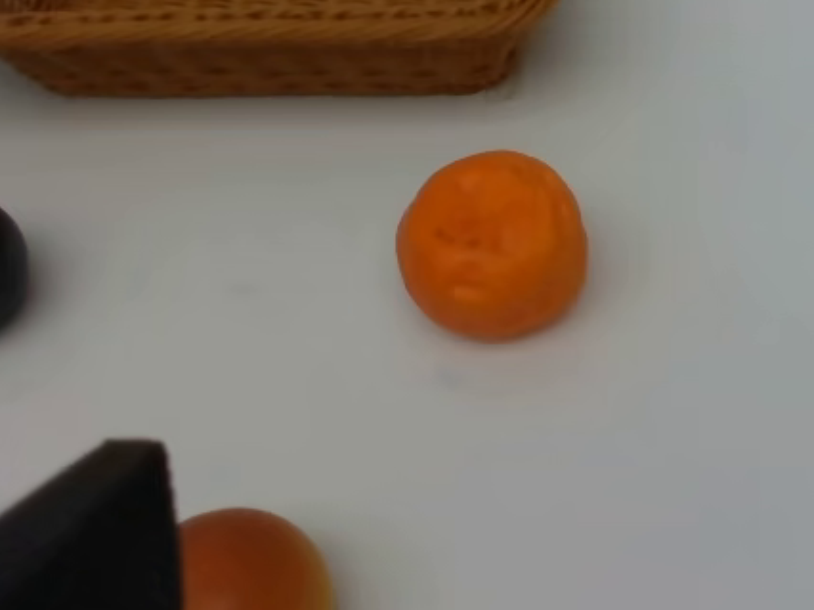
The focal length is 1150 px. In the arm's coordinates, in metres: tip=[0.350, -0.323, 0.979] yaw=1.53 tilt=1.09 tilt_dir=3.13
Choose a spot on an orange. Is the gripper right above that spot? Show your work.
Orange: at (492, 243)
Where the gripper would land: below the picture
Offset right in the picture ≈ -0.047 m
Offset up in the picture ≈ 0.202 m
Picture right, in the arm's axes = (cos(yaw), sin(yaw)) = (cos(1.53), sin(1.53)) = (0.041, 0.999)
Picture up, in the arm's axes = (-sin(yaw), cos(yaw)) = (-0.999, 0.041)
Move = offset right · picture right + offset up · picture up = -0.047 · (0.041, 0.999) + 0.202 · (-0.999, 0.041) = (-0.204, -0.039) m
Goal = tip + move = (0.350, -0.323) + (-0.204, -0.039) = (0.146, -0.362) m
Distance to move = √((-0.204)² + (-0.039)²) = 0.208 m
Lined up (within 0.02 m)? 0.208 ≥ 0.02, so no
